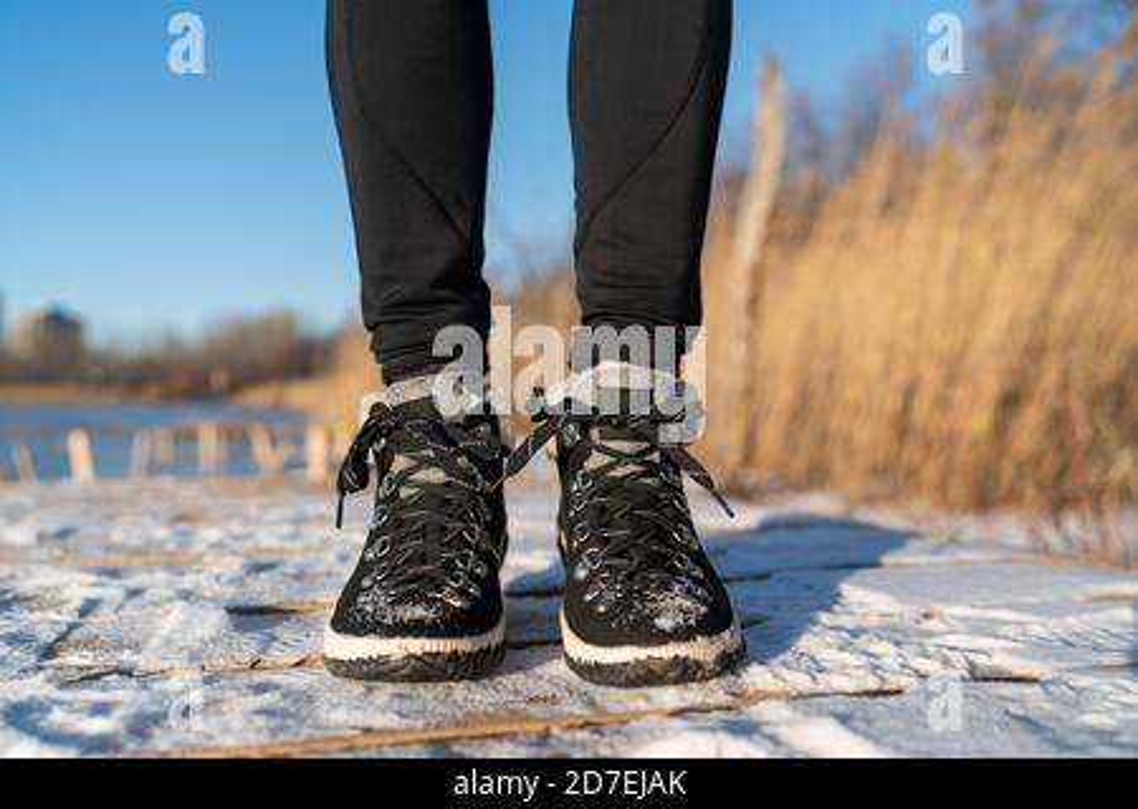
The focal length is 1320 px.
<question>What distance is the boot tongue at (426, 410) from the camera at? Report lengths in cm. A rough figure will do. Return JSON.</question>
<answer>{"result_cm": 85}</answer>
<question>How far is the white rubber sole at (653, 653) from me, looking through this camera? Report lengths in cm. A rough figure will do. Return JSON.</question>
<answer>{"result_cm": 74}</answer>
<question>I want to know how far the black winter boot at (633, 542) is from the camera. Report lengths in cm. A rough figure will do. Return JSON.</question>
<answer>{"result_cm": 80}</answer>
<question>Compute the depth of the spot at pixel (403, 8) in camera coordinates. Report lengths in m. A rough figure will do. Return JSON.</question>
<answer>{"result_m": 0.83}</answer>
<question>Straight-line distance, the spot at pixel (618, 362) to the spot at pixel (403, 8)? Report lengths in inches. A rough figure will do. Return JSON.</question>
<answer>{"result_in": 10}</answer>
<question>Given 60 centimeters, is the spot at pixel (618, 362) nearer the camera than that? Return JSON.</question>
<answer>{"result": false}</answer>
